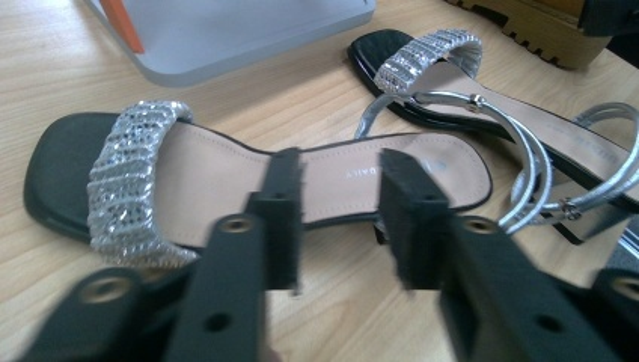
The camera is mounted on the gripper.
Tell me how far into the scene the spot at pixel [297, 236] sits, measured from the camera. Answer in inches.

approximately 3.5 inches

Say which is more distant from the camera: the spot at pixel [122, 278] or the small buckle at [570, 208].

the small buckle at [570, 208]

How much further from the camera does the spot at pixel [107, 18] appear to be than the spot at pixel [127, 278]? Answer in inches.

approximately 7.0 inches

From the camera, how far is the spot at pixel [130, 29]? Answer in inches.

approximately 8.6 inches

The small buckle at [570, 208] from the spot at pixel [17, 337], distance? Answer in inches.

approximately 11.2 inches

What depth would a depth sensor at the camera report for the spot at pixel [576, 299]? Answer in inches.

approximately 2.5 inches

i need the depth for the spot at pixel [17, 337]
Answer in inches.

approximately 5.5 inches

